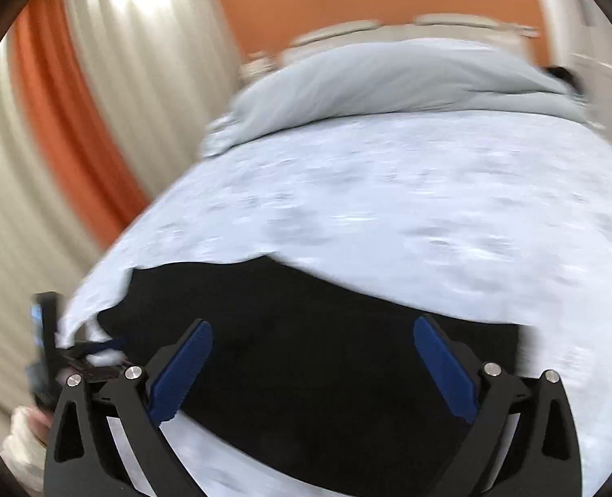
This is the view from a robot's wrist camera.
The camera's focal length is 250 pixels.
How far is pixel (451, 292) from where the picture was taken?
about 0.244 m
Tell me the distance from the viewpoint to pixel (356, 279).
about 0.303 m
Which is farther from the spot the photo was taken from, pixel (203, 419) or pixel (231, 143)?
pixel (231, 143)
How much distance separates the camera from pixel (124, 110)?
about 1.072 m
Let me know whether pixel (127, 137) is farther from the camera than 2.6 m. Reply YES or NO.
NO
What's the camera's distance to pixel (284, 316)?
about 0.276 m
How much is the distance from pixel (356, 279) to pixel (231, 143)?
about 0.882 m
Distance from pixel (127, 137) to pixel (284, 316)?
about 1.592 m
